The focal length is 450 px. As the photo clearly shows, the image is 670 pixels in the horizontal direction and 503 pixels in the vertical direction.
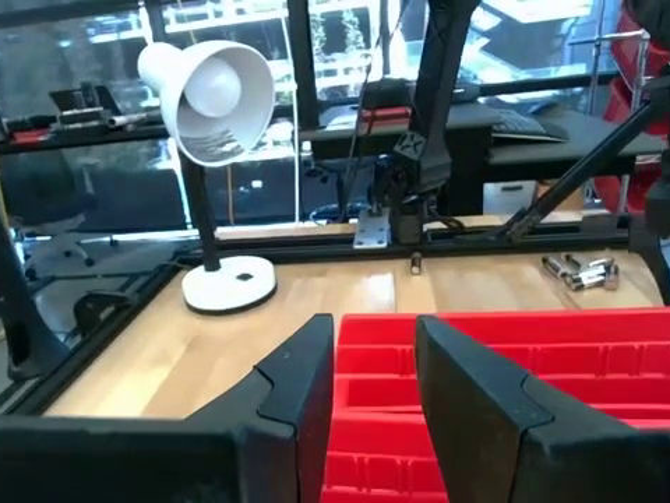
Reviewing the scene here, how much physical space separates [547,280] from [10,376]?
2.31 m

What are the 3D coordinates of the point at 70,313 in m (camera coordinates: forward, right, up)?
(2.548, -1.533, -0.360)

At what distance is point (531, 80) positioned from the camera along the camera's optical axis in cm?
315.4

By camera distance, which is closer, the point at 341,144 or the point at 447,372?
the point at 447,372

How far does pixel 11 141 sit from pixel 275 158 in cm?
171.4

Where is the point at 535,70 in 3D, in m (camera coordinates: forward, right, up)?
(3.127, 1.365, 1.234)

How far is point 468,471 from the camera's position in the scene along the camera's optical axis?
0.07m

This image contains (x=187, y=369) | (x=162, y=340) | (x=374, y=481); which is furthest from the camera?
(x=162, y=340)

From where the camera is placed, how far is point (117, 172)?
3355 millimetres

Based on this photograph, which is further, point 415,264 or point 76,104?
point 76,104

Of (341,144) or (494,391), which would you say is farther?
(341,144)

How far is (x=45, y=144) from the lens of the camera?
1871 millimetres

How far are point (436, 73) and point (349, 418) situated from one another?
0.47 m

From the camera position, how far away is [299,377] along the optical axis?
0.07m

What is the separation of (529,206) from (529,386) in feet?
2.09

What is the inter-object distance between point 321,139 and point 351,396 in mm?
765

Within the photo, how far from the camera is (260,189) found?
3.36m

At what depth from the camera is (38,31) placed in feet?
9.68

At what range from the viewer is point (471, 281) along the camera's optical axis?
595 millimetres

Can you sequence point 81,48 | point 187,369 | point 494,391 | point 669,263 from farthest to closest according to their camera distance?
point 81,48 → point 187,369 → point 669,263 → point 494,391

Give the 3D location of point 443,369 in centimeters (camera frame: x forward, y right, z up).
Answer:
(8.2, 1.9, -2.1)

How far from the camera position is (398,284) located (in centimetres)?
60.5

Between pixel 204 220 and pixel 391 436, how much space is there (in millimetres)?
451
